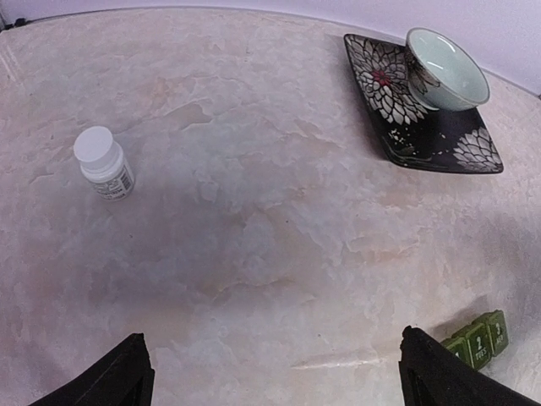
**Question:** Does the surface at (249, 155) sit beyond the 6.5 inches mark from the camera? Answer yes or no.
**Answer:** yes

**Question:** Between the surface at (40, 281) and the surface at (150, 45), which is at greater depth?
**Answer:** surface at (150, 45)

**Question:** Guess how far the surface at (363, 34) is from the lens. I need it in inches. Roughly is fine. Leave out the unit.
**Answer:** 15

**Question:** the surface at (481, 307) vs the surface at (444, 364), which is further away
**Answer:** surface at (481, 307)

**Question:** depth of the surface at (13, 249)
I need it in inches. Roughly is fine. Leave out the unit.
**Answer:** 7

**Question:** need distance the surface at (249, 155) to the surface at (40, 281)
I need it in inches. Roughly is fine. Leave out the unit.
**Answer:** 8

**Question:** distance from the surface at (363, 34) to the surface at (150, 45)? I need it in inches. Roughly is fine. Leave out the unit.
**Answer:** 12

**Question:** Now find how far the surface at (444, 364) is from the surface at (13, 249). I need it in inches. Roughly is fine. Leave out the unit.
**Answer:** 11

